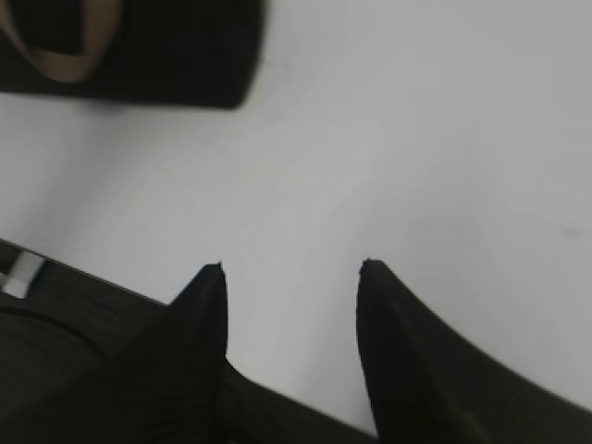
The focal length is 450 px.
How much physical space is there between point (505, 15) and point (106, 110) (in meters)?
0.362

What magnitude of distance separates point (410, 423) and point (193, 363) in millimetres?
40

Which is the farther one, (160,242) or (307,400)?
(160,242)

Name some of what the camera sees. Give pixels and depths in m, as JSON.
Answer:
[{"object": "bag", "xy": [167, 55], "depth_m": 0.348}]

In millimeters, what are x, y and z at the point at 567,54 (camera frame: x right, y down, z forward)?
(227, -127, 385)

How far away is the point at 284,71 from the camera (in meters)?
0.401

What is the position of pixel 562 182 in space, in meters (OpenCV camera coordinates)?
(0.192, -0.016, 0.332)

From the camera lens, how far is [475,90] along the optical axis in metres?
0.376

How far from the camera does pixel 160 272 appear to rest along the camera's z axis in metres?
0.332

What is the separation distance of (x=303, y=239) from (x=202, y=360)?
24.2cm

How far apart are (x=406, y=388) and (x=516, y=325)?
248mm

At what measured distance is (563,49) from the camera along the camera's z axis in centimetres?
38.7

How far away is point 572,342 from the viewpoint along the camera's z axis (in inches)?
11.22

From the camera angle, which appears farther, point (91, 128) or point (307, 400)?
point (91, 128)

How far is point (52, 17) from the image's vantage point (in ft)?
1.065

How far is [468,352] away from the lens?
3.09 inches

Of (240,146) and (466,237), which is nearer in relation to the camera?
(466,237)

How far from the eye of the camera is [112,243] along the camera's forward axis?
344 mm
